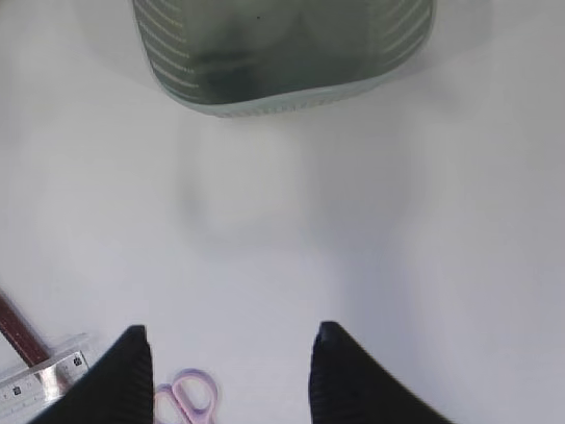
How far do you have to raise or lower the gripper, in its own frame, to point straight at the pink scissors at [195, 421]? down 19.6 centimetres
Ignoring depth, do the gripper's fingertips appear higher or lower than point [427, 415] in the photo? higher
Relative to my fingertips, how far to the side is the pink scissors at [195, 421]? left 2.1 centimetres
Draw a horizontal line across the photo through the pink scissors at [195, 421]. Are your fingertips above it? yes
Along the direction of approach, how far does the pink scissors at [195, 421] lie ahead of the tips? 17.2 centimetres
